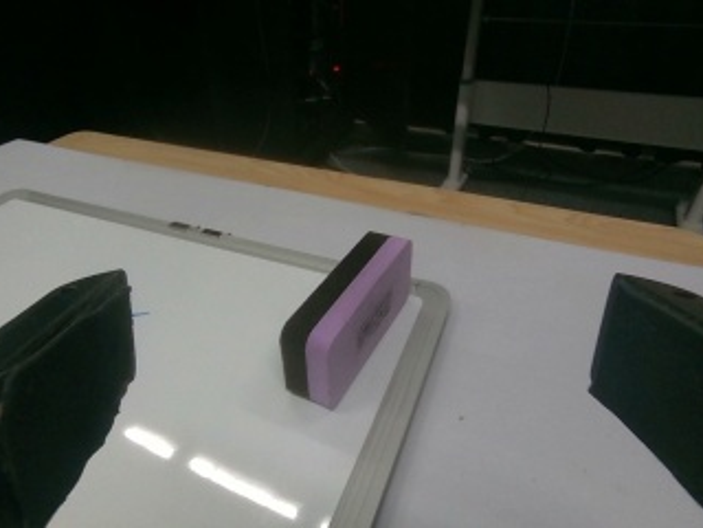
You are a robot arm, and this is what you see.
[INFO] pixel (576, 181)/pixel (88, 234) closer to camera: pixel (88, 234)
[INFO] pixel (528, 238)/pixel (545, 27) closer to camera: pixel (528, 238)
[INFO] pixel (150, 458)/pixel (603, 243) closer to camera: pixel (150, 458)
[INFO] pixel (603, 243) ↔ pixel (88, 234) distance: 45 cm
